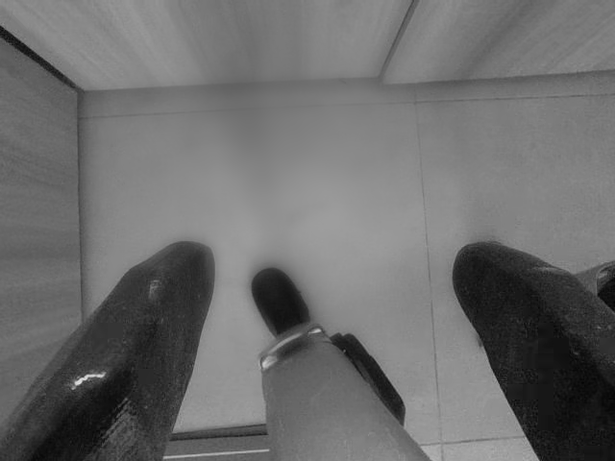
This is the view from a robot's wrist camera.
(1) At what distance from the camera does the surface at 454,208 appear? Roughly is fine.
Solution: 0.67 m.
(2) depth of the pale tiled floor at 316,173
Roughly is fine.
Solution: 0.66 m.
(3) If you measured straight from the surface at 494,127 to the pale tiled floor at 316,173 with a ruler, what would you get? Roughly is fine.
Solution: 0.32 m.
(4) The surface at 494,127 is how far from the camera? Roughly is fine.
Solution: 0.68 m.
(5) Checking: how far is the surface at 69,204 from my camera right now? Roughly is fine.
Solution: 0.59 m.
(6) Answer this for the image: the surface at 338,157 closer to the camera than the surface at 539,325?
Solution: No.
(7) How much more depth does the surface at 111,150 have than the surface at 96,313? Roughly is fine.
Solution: 0.58 m.
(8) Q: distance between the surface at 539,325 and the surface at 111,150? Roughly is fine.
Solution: 0.70 m.
